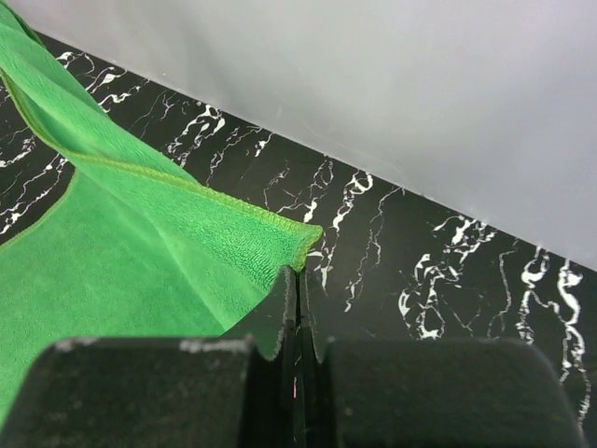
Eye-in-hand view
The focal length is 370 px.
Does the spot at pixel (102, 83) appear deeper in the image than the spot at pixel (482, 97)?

Yes

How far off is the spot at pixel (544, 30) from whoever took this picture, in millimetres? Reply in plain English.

It's roughly 247 millimeters from the lens.

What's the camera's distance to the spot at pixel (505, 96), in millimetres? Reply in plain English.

Roughly 298 millimeters.

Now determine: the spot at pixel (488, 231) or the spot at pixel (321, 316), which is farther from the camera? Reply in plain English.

The more distant is the spot at pixel (488, 231).

